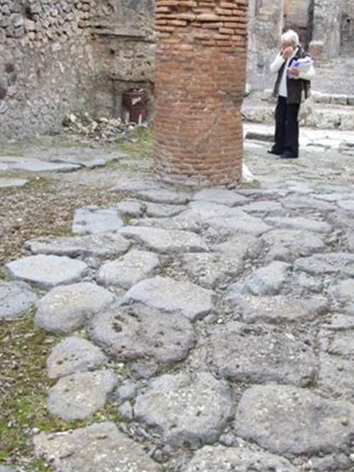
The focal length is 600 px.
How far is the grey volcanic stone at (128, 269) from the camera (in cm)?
356.1
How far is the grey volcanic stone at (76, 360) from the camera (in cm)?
264.6
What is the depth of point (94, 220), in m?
4.434
